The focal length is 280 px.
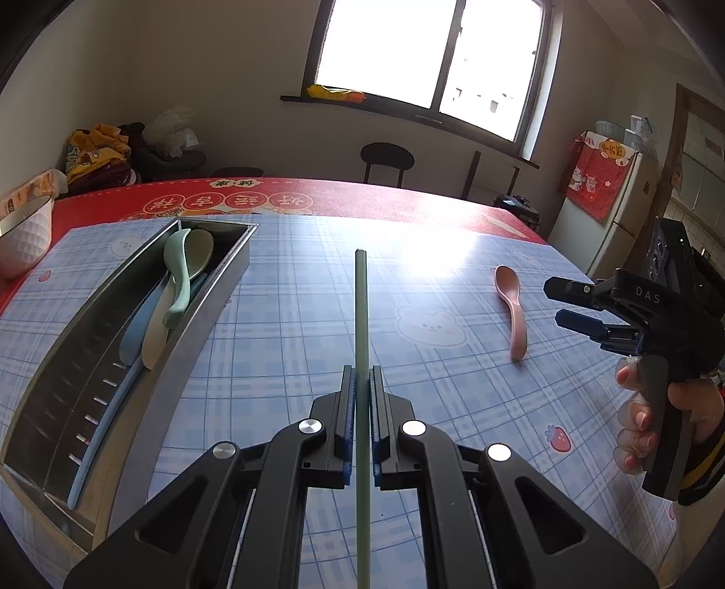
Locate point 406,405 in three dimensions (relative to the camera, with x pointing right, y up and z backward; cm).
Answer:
(1.6, -3.6, -9.2)

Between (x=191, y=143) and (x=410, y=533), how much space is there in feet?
3.70

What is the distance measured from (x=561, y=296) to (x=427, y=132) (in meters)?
1.31

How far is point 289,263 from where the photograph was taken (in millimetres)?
274

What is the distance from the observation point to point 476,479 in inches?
2.36

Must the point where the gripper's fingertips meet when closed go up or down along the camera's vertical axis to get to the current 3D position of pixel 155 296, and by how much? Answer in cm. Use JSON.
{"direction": "up", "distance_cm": 3.8}

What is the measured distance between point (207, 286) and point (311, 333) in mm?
84

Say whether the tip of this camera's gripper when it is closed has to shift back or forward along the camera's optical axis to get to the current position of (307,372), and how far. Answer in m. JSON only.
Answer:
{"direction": "forward", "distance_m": 0.048}

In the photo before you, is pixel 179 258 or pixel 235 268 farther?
pixel 235 268

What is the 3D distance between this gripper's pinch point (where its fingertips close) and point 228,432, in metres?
0.08

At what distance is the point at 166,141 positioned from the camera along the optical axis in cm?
70.6

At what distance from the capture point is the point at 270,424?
14.3 cm

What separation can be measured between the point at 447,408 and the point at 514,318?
127 mm

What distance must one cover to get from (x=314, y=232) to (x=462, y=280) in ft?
0.63

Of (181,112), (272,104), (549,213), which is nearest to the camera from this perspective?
(181,112)

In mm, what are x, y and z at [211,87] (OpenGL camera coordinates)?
(-619, 892, -781)

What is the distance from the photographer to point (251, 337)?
19.1cm

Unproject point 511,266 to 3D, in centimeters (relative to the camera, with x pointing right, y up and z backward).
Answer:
(23.3, 5.4, -38.4)

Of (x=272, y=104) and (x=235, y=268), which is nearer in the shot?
(x=235, y=268)

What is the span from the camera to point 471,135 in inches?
48.06

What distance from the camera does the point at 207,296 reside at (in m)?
0.16

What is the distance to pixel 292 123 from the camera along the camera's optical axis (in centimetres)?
100.2

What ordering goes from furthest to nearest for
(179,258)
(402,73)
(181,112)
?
(402,73)
(181,112)
(179,258)

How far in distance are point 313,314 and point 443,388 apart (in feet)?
0.38

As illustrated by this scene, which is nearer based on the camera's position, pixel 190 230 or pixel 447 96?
pixel 190 230

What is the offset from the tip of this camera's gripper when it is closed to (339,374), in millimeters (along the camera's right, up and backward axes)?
(-14, -14, -51)

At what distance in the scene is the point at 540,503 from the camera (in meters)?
0.04
